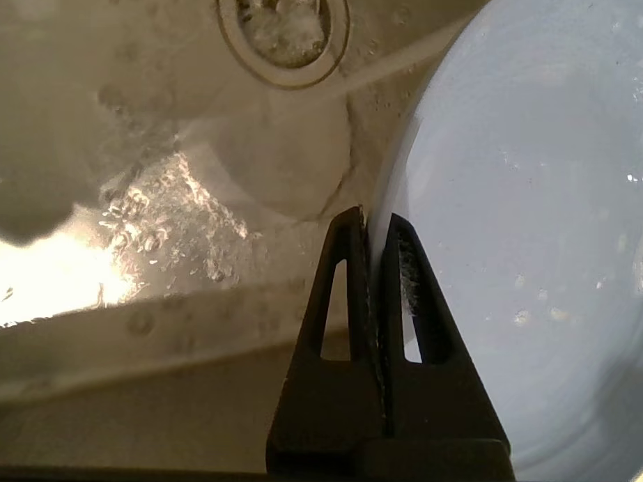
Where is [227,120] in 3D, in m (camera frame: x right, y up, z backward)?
(-0.063, 0.081, -0.305)

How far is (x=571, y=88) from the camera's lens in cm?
15.7

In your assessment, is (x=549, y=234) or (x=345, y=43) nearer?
(x=549, y=234)

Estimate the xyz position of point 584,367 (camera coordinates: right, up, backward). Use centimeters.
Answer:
(11.1, -5.3, -18.9)

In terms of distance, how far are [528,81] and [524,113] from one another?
0.034 ft

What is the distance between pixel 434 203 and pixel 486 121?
1.23 inches

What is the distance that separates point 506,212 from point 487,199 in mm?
10

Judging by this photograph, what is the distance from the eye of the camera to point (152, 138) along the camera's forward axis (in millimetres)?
291

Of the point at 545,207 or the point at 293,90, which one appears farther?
the point at 293,90

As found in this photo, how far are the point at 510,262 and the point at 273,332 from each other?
20.0 centimetres

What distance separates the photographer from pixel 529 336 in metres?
0.176

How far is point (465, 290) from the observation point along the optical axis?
160 millimetres

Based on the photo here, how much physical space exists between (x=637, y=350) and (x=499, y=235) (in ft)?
0.308

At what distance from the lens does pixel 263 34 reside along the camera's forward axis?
0.309 meters

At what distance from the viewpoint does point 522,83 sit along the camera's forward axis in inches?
5.79

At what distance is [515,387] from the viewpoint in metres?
0.178

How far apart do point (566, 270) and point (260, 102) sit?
22.3 cm

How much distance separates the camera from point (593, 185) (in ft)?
0.564

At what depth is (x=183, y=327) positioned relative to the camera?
0.309 meters

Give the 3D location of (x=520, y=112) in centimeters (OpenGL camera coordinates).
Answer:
(6.7, 4.3, -15.1)

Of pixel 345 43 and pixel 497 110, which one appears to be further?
pixel 345 43
